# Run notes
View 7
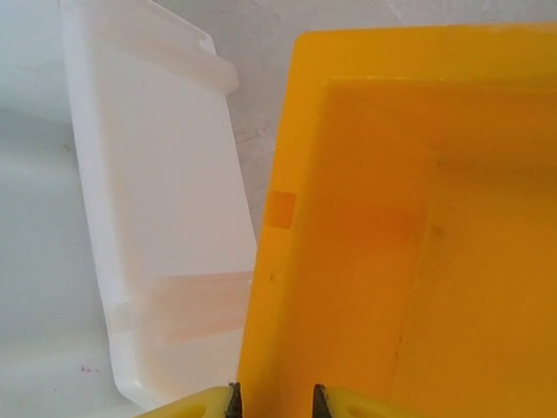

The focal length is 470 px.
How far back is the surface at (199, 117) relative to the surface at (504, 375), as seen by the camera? 1.4 inches
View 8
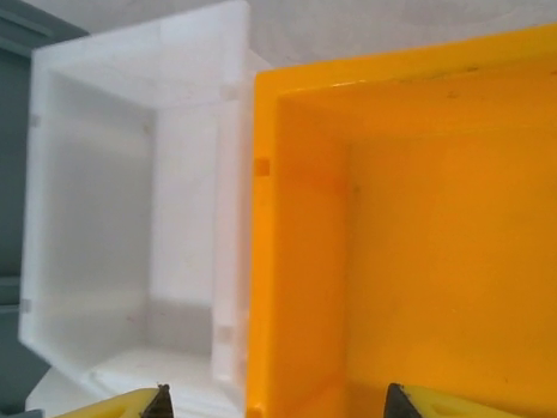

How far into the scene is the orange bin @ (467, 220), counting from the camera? 8.1 inches
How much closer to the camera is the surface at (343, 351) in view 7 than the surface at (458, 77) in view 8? 1.2 inches
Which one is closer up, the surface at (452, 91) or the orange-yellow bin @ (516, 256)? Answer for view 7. the surface at (452, 91)
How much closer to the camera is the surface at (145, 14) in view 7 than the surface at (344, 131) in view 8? 2.2 inches
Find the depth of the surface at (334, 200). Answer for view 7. 3.9 inches
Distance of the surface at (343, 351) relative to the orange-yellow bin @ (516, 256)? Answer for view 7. 2.3 inches
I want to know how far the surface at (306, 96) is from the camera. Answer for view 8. 6.5 inches
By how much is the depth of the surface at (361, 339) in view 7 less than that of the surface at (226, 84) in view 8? 2.1 inches
